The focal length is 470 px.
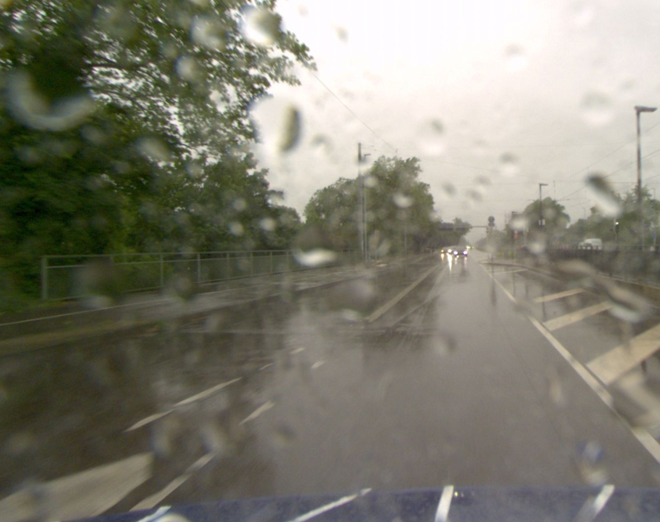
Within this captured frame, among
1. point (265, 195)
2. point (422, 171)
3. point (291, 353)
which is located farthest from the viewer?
point (422, 171)

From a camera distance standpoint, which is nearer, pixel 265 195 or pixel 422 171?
pixel 265 195

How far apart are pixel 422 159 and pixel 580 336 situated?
174 feet

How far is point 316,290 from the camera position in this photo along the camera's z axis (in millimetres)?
19225

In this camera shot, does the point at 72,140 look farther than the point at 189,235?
No

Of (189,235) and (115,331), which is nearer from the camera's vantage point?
(115,331)

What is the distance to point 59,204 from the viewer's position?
1492cm

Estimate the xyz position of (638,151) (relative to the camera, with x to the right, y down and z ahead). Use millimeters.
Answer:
(8079, -2882, 10797)

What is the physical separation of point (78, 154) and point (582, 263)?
54.3ft

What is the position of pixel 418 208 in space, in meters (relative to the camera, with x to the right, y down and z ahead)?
(11.74, -6.71, 59.34)

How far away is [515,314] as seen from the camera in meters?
10.3

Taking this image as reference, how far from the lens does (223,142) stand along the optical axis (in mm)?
18968

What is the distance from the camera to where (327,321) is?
11501mm

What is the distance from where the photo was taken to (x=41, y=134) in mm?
14548

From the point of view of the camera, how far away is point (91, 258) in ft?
52.8

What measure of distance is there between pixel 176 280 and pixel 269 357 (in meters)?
14.1

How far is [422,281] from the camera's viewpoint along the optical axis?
21.5 m

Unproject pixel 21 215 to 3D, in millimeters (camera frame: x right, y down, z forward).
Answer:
(-8042, -1287, 15651)

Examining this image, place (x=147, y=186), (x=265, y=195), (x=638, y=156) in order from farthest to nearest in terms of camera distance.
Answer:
(x=265, y=195), (x=147, y=186), (x=638, y=156)

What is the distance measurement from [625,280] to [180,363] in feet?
35.6

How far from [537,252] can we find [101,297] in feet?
71.3

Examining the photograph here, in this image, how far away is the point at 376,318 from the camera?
11360 millimetres

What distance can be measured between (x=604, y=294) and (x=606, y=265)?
203 cm
